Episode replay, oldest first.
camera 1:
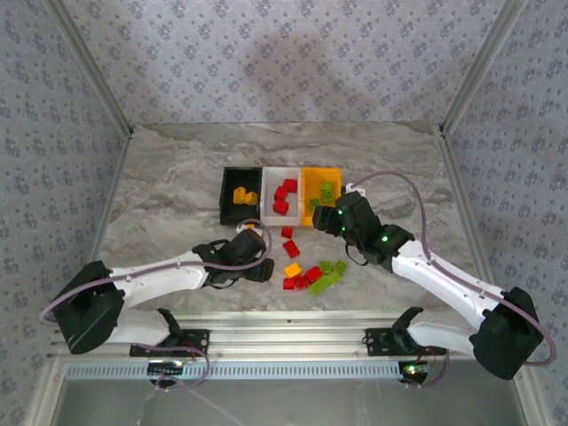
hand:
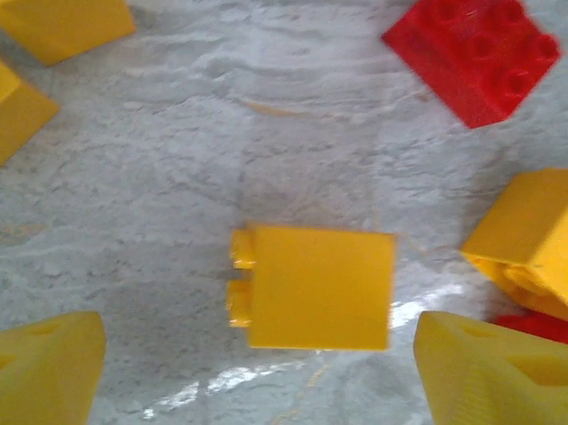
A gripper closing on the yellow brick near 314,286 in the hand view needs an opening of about 3.2 centimeters.
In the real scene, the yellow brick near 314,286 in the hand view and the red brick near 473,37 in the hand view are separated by 9.2 centimeters, point to point.
